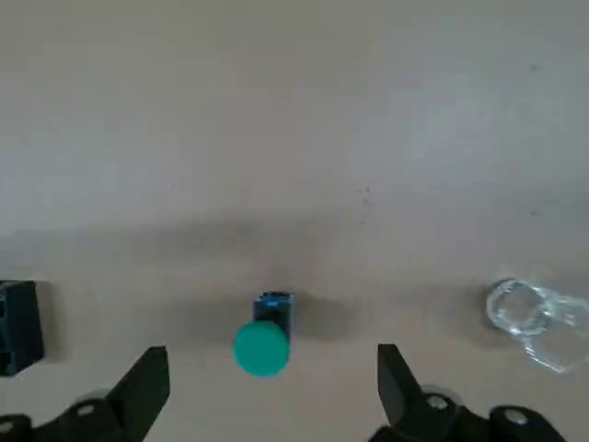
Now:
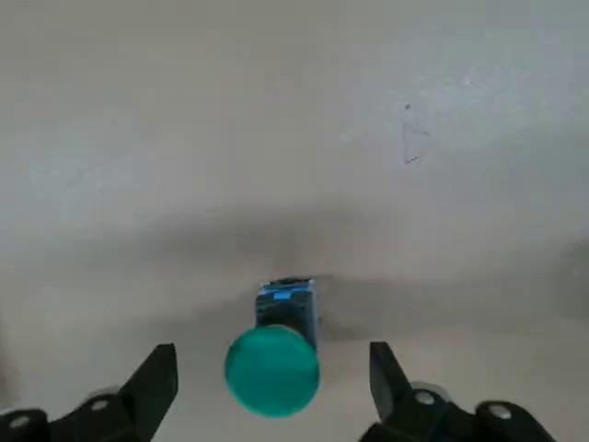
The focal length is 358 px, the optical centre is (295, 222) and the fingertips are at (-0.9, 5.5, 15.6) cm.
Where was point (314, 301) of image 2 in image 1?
[291, 309]
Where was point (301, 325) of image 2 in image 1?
[283, 324]
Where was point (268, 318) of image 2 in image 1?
[262, 316]
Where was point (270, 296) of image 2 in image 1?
[263, 303]
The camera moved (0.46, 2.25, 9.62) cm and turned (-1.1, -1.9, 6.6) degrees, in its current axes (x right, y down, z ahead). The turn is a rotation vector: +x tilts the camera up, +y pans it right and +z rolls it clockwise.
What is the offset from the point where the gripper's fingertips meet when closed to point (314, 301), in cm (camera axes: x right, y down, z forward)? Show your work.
In image 1: (291, 309)
Lens distortion: small
Corrected for the turn = (291, 309) rotated by (1.1, 1.9, -6.6) degrees = (312, 301)
Shift in x = 312 - 314 = -2 px, too small to triangulate
Depth by eye ~ 20.1 cm
Right of the camera = (x - centre x) * depth / focal length = (314 - 295) * 20.1 / 358 = 1.1 cm
Down from the camera = (y - centre y) * depth / focal length = (301 - 222) * 20.1 / 358 = 4.4 cm
From the fingertips = (right, down, depth) - fingertips = (1.1, 4.4, 20.1) - (-0.9, 5.5, 15.6) = (2.0, -1.1, 4.5) cm
Between the fingers? no
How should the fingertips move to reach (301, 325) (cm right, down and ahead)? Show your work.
In image 1: (283, 324)
Lens distortion: small
Corrected for the turn = (283, 324) rotated by (1.1, 1.9, -6.6) degrees = (306, 317)
Shift in y = 317 - 325 = -8 px, too small to triangulate
Depth by eye ~ 15.8 cm
Right of the camera = (x - centre x) * depth / focal length = (301 - 295) * 15.8 / 358 = 0.3 cm
Down from the camera = (y - centre y) * depth / focal length = (325 - 222) * 15.8 / 358 = 4.5 cm
From the fingertips = (right, down, depth) - fingertips = (0.3, 4.5, 15.8) - (-0.9, 5.5, 15.6) = (1.2, -1.0, 0.2) cm
Between the fingers? yes
